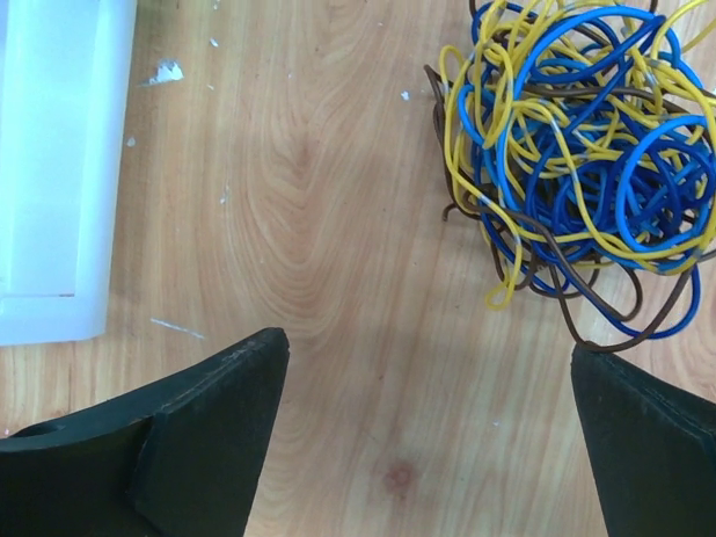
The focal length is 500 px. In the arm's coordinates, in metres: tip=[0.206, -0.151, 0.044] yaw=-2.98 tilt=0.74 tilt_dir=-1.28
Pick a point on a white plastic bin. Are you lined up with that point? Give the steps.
White plastic bin: at (30, 57)
Going straight down, the gripper lands at: (440, 321)
Gap right in the image ≈ -0.111 m
Gap up in the image ≈ 0.080 m
Image right, in the arm's axes = (cos(yaw), sin(yaw)) = (cos(-2.98), sin(-2.98)) = (-0.987, -0.161)
Image up, in the arm's axes = (-sin(yaw), cos(yaw)) = (0.161, -0.987)
Move = gap right × image right + gap up × image up = -0.111 × (-0.987, -0.161) + 0.080 × (0.161, -0.987) = (0.122, -0.061) m
Goal = tip + move = (0.206, -0.151) + (0.122, -0.061) = (0.328, -0.212) m
Length of the move = √(0.122² + (-0.061)²) = 0.136 m
Lined up (within 0.02 m)? 0.136 ≥ 0.02, so no
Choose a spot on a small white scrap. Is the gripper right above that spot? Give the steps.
Small white scrap: at (167, 70)
Going straight down, the gripper lands at: (440, 321)
Gap right in the image ≈ -0.100 m
Gap up in the image ≈ 0.088 m
Image right, in the arm's axes = (cos(yaw), sin(yaw)) = (cos(-2.98), sin(-2.98)) = (-0.987, -0.161)
Image up, in the arm's axes = (-sin(yaw), cos(yaw)) = (0.161, -0.987)
Move = gap right × image right + gap up × image up = -0.100 × (-0.987, -0.161) + 0.088 × (0.161, -0.987) = (0.113, -0.071) m
Goal = tip + move = (0.206, -0.151) + (0.113, -0.071) = (0.319, -0.222) m
Length of the move = √(0.113² + (-0.071)²) = 0.133 m
Lined up (within 0.02 m)? 0.133 ≥ 0.02, so no
